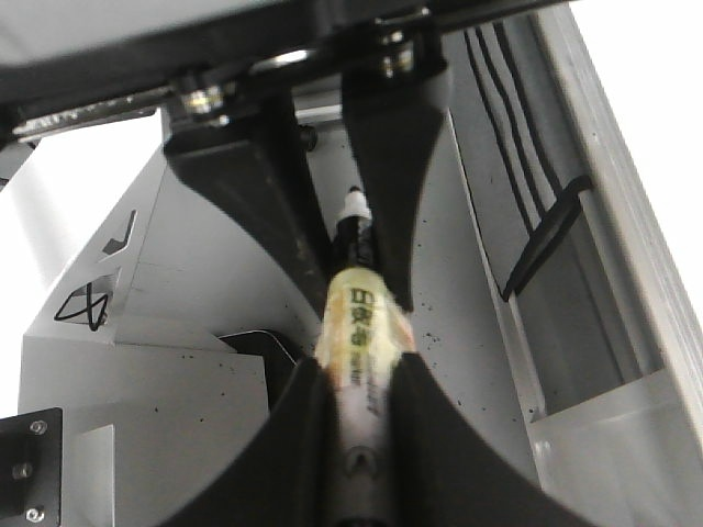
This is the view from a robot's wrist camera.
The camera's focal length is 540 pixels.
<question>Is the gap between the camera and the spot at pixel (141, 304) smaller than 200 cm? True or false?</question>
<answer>True</answer>
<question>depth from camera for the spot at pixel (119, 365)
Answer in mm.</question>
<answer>Approx. 557 mm</answer>
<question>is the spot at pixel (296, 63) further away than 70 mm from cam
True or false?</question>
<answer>True</answer>
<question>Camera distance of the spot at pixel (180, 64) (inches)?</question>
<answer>Approx. 4.3 in</answer>
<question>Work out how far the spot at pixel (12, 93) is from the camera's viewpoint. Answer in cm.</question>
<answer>Approx. 11.4 cm</answer>
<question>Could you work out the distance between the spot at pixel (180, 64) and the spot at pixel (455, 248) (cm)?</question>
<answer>Approx. 109.1 cm</answer>
